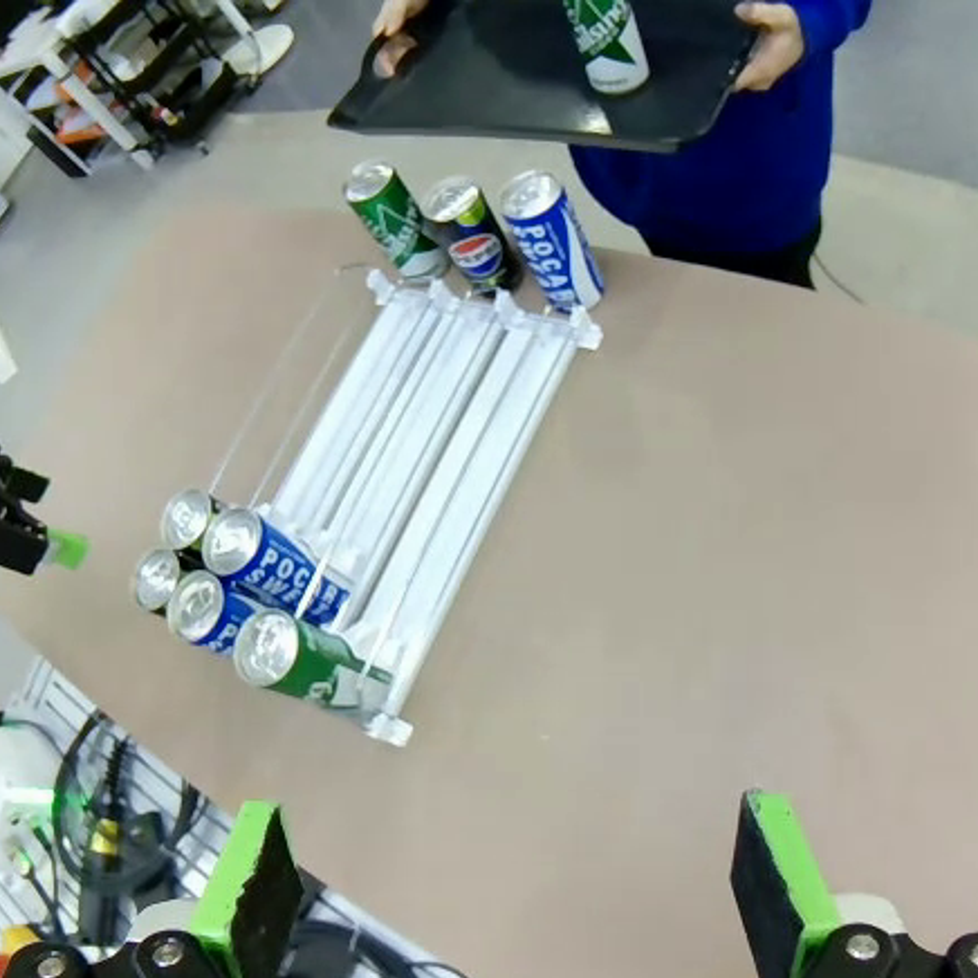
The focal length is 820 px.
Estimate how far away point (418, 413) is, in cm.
70.4
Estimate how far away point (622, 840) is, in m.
0.534
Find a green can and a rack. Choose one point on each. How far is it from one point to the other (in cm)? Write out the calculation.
Green can: pixel (285, 656), depth ≈ 50.2 cm
Rack: pixel (389, 472), depth ≈ 69.4 cm
Offset in the image plane ≈ 14.1 cm
Depth offset = 69.4 - 50.2 = 19.2 cm
Straight-line distance = √(offset in the image plane² + depth offset²) = √(14.1² + 19.2²) = 23.8 cm
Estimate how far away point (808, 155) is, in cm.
82.2
